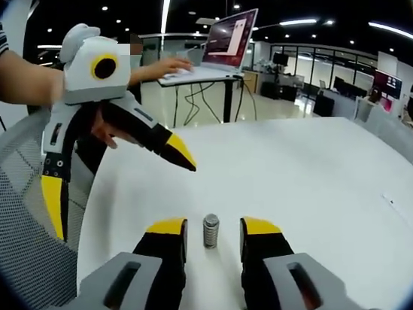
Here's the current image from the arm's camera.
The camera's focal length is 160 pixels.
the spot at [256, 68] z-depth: 4.60 meters.
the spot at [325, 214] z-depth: 0.19 meters.
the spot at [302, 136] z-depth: 0.44 meters.
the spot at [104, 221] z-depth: 0.18 meters.
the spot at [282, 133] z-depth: 0.45 meters.
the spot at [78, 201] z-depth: 0.20 meters.
